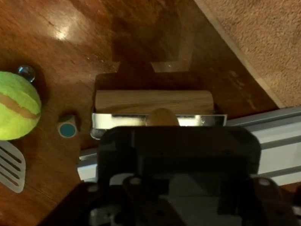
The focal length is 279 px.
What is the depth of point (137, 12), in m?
0.26
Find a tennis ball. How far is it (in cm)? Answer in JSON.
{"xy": [3, 106], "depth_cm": 23.4}
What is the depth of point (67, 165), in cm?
33.5
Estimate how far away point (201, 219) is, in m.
0.14
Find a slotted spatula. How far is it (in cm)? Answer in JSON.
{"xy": [2, 163], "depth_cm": 29.9}
